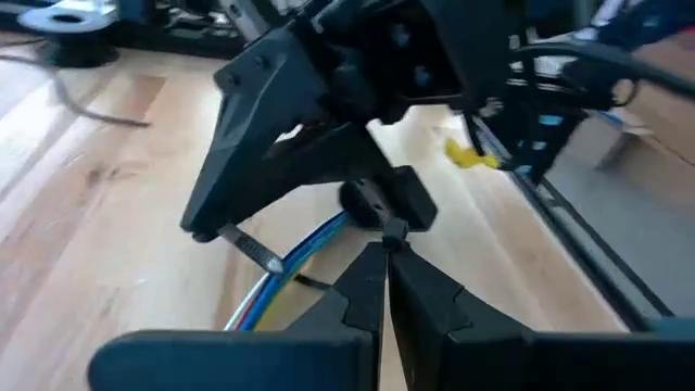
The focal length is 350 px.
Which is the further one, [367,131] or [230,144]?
[367,131]

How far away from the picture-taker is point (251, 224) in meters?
0.216

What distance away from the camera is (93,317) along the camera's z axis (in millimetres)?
156

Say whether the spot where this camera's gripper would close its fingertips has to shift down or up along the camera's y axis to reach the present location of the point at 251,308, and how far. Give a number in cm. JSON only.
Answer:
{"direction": "down", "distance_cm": 3.4}

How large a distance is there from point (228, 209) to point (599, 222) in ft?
6.686

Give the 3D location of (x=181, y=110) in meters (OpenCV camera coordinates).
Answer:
(-0.145, -0.076, 0.302)

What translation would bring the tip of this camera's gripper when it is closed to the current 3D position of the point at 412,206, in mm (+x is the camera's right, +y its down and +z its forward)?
(23, -14, 81)

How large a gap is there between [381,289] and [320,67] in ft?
0.345

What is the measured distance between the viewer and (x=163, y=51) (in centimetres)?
38.7

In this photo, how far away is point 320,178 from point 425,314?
10.5cm

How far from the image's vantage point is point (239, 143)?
135 mm

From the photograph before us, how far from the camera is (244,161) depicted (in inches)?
5.40

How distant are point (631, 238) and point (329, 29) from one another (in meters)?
2.044

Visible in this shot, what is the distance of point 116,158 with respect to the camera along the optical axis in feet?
0.789

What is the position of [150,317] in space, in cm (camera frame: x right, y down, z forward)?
(-9.2, 5.5, 16.0)

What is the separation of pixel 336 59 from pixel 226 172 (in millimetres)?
69

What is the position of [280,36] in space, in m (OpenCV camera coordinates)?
(-0.026, -0.062, 0.134)

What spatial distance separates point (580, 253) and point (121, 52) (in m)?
0.465

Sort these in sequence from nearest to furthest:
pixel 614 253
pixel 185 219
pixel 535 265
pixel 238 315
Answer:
1. pixel 185 219
2. pixel 238 315
3. pixel 535 265
4. pixel 614 253

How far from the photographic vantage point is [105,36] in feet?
1.146

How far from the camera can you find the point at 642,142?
6.508 ft

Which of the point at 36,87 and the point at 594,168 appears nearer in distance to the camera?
the point at 36,87

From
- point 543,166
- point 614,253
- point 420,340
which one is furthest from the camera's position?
point 614,253

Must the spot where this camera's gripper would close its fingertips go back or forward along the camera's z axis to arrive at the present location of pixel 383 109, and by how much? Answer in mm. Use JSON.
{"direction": "forward", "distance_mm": 58}

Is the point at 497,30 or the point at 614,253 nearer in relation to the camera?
the point at 497,30

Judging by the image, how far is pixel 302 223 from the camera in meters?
0.225

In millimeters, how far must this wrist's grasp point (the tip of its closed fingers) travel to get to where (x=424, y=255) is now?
119
